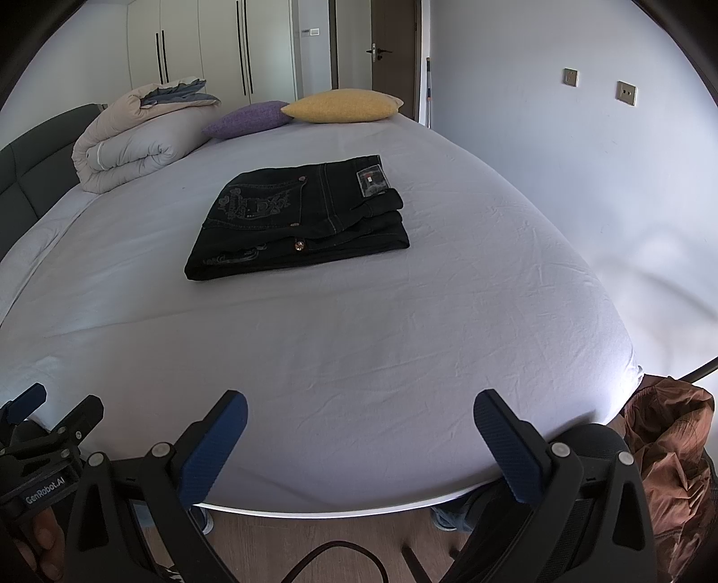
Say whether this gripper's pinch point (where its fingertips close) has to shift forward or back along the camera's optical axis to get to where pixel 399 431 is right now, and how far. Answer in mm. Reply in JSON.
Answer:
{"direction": "forward", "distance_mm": 45}

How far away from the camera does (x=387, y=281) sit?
0.28 metres

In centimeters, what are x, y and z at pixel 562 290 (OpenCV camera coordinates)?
(23.2, -2.1, 25.9)

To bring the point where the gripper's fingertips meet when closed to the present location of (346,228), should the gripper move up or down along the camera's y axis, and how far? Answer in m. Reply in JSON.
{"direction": "up", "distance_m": 0.127}

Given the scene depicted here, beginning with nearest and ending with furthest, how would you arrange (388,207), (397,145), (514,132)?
(388,207) < (397,145) < (514,132)

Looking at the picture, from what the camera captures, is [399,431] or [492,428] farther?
[399,431]

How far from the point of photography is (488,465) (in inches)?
5.98

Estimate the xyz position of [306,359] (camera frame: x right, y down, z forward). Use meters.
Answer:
(-0.044, 0.040, 0.215)

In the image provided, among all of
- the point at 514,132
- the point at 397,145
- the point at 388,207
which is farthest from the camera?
the point at 514,132

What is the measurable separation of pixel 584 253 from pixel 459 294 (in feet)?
3.76

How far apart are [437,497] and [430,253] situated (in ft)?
0.81

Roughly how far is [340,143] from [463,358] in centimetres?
67.2

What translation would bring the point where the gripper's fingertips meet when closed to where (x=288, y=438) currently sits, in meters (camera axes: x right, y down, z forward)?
(-0.051, 0.052, 0.041)

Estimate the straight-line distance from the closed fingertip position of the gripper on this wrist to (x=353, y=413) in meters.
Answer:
0.07

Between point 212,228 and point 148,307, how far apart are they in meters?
0.12

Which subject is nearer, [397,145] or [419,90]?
[397,145]

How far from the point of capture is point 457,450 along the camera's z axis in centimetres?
16.2

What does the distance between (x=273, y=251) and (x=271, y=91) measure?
2.63 meters

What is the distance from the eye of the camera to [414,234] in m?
0.33

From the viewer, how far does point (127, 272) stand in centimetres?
30.8

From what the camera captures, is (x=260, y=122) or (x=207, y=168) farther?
(x=260, y=122)

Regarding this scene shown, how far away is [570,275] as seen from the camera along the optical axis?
0.27m

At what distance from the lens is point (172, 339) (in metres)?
0.23

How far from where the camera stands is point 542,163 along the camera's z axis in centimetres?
105.8

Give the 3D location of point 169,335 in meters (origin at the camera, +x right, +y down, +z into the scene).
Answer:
(-0.193, 0.027, 0.229)

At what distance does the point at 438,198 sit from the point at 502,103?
1.55m

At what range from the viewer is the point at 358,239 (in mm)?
303
